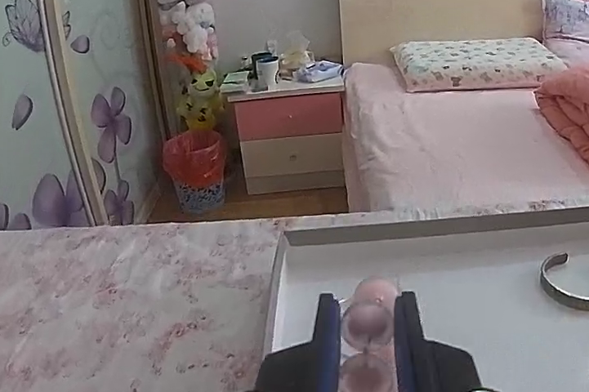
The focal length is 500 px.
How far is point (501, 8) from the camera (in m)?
2.144
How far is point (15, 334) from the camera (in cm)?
32.5
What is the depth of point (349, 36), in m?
2.143
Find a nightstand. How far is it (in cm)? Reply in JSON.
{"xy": [289, 127], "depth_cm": 201.4}
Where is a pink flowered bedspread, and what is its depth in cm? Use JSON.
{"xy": [26, 345], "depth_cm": 31.4}
